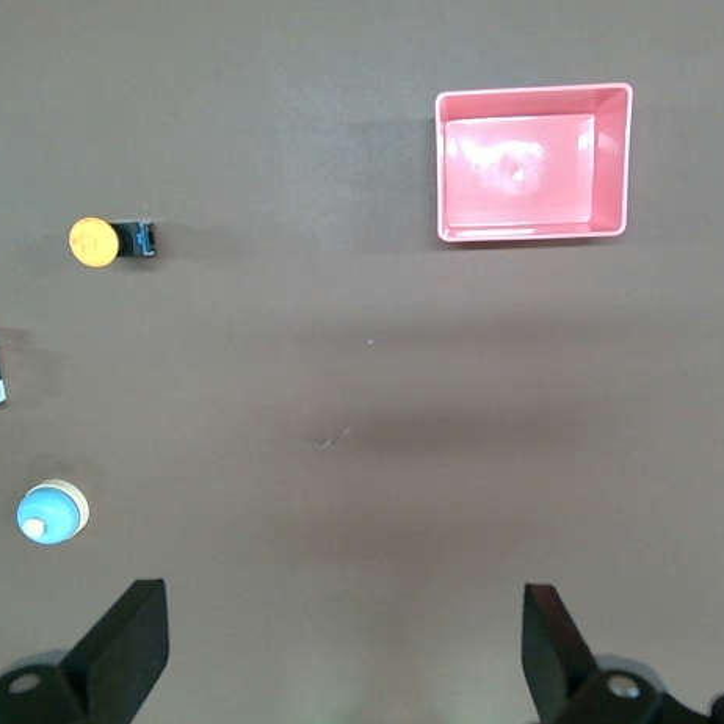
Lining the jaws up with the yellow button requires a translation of 223 millimeters left and 136 millimeters up.
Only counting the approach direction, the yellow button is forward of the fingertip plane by 336 millimeters.
